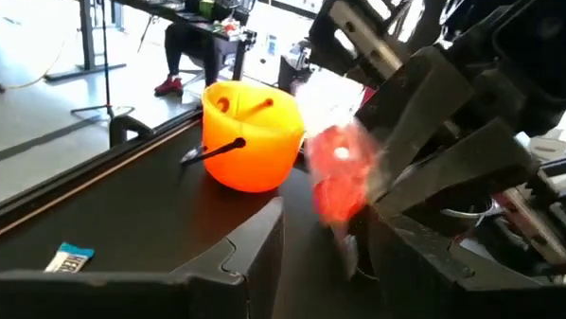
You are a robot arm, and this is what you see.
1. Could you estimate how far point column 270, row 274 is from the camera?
About 3 in.
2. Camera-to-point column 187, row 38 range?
About 93 in.
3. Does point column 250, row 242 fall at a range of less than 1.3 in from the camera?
No.
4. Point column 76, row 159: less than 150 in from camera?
Yes.
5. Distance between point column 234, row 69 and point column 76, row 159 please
About 45 in.
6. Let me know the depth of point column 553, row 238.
About 6 in.
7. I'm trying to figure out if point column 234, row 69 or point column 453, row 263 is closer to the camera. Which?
Point column 453, row 263.
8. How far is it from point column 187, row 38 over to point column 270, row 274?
About 101 in.
